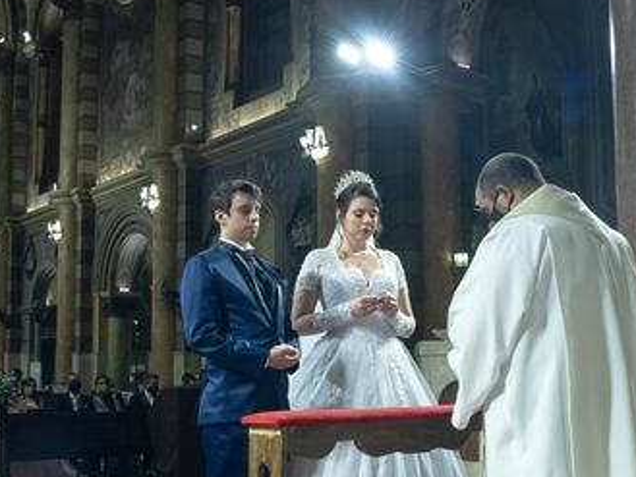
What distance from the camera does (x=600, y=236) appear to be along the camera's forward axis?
2.83 m

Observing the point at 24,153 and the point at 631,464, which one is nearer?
the point at 631,464

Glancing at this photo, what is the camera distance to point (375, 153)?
10498mm

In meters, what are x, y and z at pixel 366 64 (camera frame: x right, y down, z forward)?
(0.55, -2.06, 10.47)

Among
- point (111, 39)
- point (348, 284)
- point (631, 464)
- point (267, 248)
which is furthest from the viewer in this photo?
point (111, 39)

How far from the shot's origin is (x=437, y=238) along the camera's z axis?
417 inches

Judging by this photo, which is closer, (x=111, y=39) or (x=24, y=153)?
(x=111, y=39)

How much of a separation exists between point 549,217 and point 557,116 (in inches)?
498

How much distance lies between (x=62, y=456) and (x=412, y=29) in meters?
6.47

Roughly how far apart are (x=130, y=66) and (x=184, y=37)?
252 cm

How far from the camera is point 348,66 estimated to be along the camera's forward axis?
10.5 metres

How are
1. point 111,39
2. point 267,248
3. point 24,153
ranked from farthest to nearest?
point 24,153 → point 111,39 → point 267,248

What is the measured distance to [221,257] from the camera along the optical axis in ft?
11.4

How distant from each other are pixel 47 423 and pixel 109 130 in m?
10.4

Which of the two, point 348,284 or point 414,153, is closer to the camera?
point 348,284

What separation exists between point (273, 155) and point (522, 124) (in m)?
3.94

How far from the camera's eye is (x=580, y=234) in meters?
2.77

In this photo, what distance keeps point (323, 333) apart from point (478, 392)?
1337mm

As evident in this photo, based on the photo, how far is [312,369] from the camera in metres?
3.80

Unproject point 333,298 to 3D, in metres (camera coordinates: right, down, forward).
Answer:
(0.07, 0.27, 3.86)

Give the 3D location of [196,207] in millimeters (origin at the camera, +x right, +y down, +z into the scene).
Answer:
(-2106, -529, 14601)

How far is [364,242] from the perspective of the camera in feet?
12.8

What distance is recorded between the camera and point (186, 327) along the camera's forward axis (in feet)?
11.1
